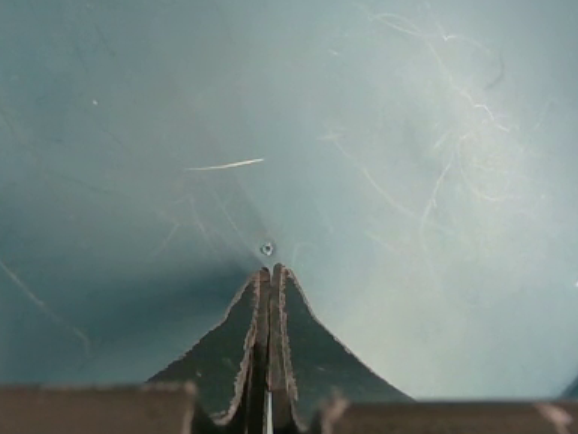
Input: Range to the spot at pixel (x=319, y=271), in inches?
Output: 6.2 inches
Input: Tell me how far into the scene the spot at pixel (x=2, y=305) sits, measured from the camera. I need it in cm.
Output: 12.5 centimeters
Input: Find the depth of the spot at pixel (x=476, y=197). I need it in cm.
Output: 17.8 centimeters
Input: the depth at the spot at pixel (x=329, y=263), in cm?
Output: 15.8 centimeters
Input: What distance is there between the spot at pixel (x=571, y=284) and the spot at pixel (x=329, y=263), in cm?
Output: 9.2 centimeters
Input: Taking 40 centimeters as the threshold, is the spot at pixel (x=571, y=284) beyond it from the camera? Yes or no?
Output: No
